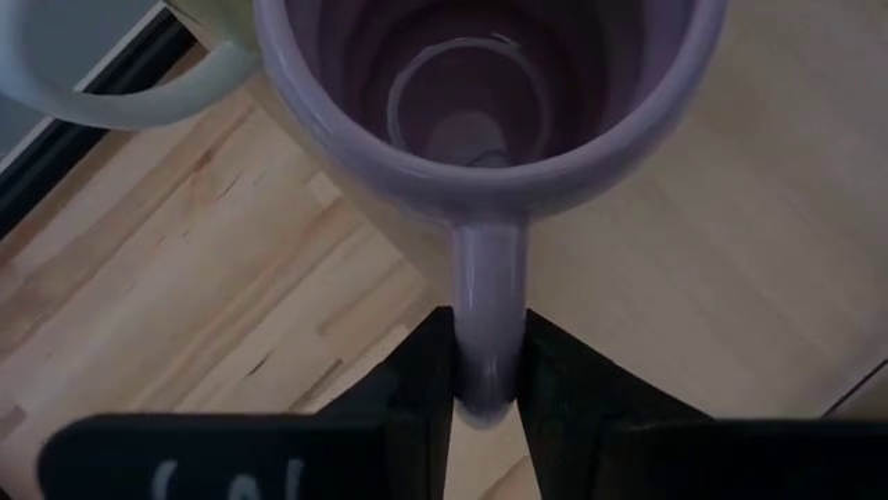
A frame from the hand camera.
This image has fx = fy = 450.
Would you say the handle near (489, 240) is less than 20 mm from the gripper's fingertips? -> Nope
